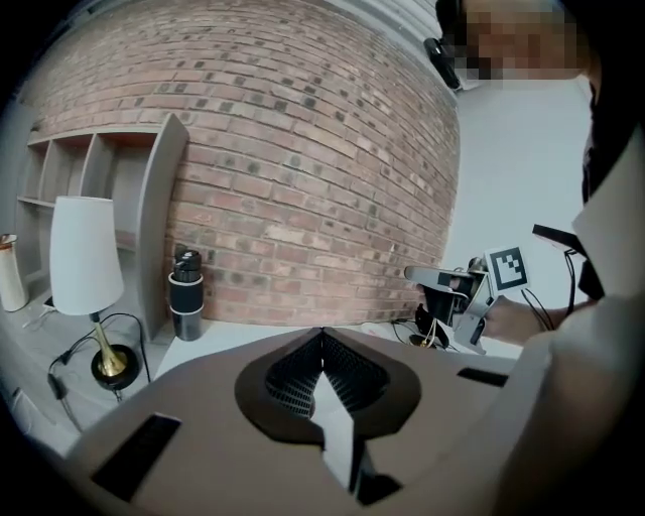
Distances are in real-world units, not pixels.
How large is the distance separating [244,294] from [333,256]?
33.6cm

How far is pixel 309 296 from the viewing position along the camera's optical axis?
0.56 meters

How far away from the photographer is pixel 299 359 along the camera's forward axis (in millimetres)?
79

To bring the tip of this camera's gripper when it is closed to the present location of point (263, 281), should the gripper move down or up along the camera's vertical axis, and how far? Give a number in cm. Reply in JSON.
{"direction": "down", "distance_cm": 3.6}

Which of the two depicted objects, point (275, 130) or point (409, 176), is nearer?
point (275, 130)

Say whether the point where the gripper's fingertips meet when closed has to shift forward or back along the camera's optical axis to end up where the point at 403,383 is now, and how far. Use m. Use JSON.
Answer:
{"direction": "back", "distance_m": 0.065}

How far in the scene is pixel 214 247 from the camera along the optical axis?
406 mm

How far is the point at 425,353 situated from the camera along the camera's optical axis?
0.210ft

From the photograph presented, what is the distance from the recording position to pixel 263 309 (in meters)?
0.51

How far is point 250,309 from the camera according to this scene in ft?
1.60

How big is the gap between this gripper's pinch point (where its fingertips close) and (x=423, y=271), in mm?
175

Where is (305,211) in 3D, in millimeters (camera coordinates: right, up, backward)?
(-47, 142, -484)

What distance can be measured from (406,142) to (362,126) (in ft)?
0.85

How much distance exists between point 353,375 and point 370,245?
0.58m

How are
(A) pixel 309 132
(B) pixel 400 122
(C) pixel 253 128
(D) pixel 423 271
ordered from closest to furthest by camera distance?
1. (D) pixel 423 271
2. (C) pixel 253 128
3. (A) pixel 309 132
4. (B) pixel 400 122

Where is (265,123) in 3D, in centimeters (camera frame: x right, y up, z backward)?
(-16.8, 40.5, -36.9)

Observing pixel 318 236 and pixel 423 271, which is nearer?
pixel 423 271

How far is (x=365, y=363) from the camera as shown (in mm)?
66

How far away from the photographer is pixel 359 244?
58.5 centimetres

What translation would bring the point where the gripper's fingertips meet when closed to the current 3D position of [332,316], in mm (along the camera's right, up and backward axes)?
(42, -213, -512)

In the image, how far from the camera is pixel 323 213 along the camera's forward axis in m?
0.50

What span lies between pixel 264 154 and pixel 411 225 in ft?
2.27

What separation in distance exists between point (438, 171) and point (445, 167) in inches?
4.37

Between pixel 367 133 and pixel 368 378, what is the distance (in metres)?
0.70

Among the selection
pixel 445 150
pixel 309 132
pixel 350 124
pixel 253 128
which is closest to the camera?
pixel 253 128

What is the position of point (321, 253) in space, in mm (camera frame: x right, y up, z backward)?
(6, 4, -537)

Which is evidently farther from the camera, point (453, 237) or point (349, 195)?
point (453, 237)
